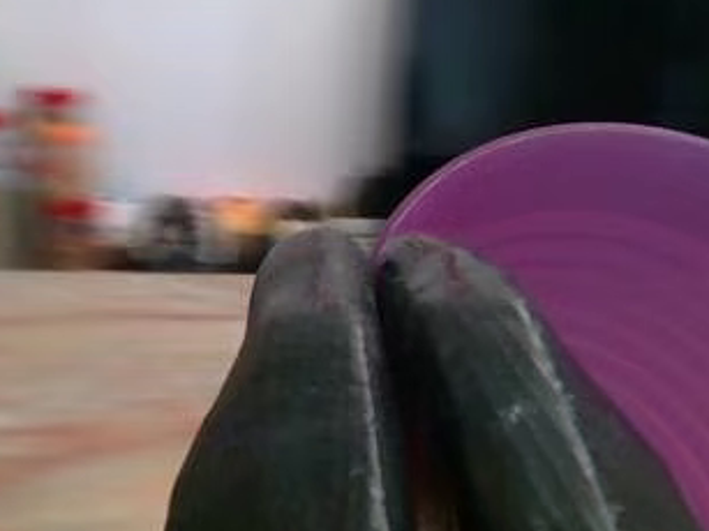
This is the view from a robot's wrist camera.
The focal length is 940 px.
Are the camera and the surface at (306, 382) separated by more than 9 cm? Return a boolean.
False
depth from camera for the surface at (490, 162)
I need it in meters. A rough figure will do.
Maybe 0.13 m.
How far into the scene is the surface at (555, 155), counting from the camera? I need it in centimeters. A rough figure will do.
That's 13 cm.
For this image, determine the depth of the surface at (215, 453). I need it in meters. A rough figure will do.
Estimated at 0.06 m.
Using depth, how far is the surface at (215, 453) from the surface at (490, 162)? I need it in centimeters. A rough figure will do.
I'd say 8 cm.
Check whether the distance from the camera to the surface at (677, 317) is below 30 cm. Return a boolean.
True
